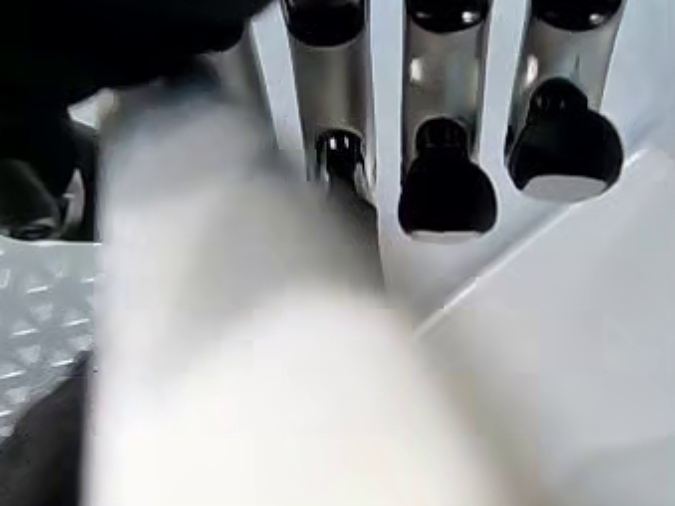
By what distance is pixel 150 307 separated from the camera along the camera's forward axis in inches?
2.56

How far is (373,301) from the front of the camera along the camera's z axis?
6.7 cm

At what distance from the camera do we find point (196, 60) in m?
0.073

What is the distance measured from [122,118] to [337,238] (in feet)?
0.106

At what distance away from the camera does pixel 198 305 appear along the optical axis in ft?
0.204

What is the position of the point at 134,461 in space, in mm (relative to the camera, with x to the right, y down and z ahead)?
(-26, 27, 80)

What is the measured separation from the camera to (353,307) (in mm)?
63

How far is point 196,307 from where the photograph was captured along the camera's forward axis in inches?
2.45

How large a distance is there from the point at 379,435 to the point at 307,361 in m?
0.016

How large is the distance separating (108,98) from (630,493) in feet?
0.613

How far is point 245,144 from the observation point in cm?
7.6

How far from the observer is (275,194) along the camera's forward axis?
7.2 cm

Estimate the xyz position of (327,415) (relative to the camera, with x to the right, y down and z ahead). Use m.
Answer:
(-0.001, 0.015, 0.056)

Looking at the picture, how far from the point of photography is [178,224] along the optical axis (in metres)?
0.068

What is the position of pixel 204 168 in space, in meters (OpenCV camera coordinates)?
(-0.015, -0.009, 0.072)
